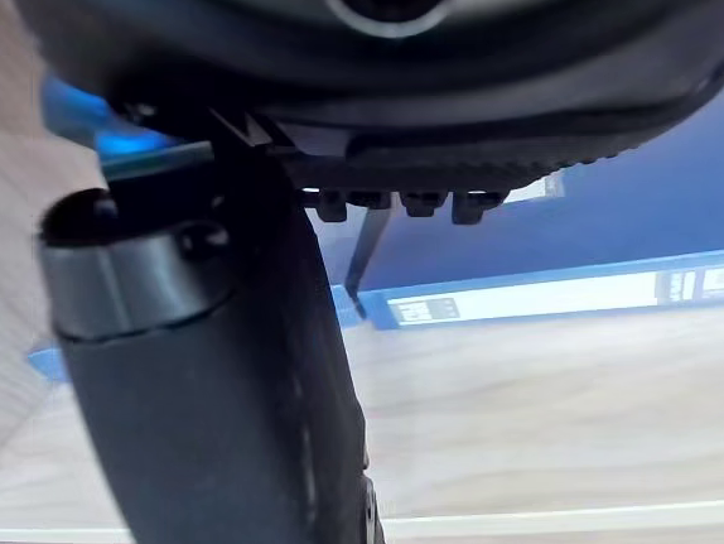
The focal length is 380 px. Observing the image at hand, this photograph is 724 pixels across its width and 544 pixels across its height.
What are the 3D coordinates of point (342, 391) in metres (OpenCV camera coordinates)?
(-0.004, 0.025, 0.078)

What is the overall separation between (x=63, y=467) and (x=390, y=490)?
26.7 centimetres

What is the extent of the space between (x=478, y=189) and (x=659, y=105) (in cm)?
3.5

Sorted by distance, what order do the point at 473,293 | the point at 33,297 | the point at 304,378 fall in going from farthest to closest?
the point at 33,297, the point at 473,293, the point at 304,378

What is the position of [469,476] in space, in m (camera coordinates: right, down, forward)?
(0.049, 0.092, 0.168)

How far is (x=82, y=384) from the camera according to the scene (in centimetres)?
5.0

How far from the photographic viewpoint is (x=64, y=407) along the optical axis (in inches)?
13.73

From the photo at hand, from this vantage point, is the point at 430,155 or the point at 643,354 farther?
the point at 643,354

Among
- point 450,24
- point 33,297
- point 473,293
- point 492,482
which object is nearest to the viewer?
point 450,24

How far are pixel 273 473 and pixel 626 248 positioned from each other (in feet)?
0.653

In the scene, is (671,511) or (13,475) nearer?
(671,511)

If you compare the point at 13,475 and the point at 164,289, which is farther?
the point at 13,475

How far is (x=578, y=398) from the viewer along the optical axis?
0.177 meters

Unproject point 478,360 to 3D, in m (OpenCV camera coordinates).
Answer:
(0.066, 0.050, 0.213)

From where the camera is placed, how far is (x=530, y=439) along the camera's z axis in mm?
171

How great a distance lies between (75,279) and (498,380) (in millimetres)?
195

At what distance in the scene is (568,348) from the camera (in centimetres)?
19.6

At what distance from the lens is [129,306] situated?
4.6 cm

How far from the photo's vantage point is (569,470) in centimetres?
15.5

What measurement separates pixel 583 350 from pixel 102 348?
0.208 m

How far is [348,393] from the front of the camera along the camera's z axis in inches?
3.33

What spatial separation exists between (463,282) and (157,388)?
0.190 metres

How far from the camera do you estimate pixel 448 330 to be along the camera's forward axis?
237 millimetres
